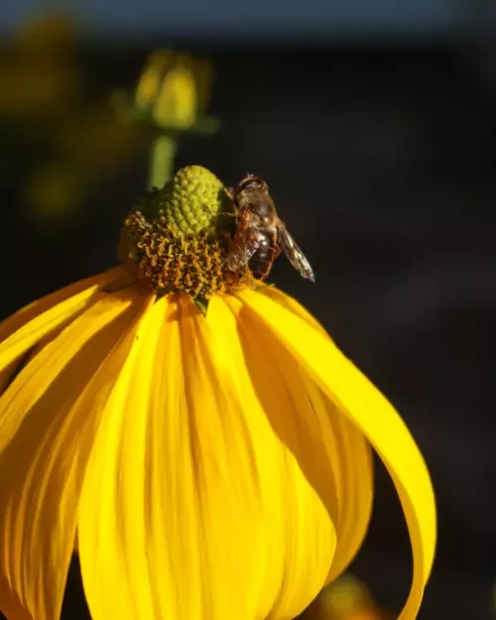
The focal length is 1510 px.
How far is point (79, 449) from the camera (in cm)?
17.5
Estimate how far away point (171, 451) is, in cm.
17.9
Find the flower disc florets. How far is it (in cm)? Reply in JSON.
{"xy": [184, 237], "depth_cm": 19.4}
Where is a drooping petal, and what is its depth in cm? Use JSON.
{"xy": [313, 434], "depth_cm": 18.9}
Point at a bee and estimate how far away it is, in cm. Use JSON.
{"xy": [261, 233], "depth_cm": 19.6}
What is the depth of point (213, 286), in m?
0.19
